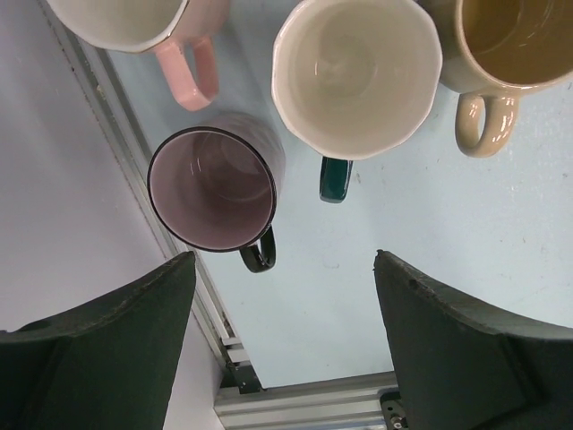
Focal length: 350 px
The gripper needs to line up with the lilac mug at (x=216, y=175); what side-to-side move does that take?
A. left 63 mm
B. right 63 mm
A
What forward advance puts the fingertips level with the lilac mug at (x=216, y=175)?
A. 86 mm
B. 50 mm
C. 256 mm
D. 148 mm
D
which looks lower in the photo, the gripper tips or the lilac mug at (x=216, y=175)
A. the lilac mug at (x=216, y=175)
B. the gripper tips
B
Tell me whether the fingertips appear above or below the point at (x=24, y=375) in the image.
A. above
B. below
A
